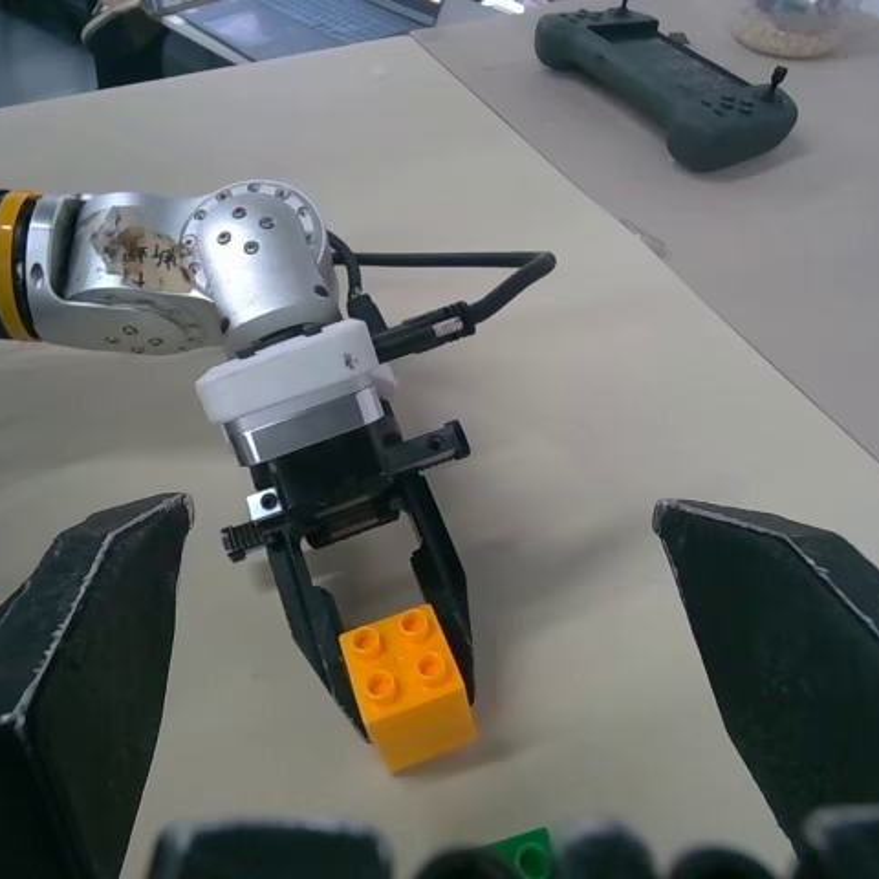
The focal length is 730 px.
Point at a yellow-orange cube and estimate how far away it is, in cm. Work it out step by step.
Position in the image: (405, 678)
Edges: (359, 706), (457, 670)
Size in pixels = √((457 − 359)² + (706 − 670)²) = 104 px
Real size ≈ 2.9 cm
Distance = focal length × real size ÷ size in pixels = 730 × 2.9 ÷ 104 = 20.4 cm
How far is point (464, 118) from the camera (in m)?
0.523
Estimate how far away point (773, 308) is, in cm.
37.7
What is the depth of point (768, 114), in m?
0.452
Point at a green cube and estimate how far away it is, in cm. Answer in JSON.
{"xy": [528, 850], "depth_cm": 18.6}
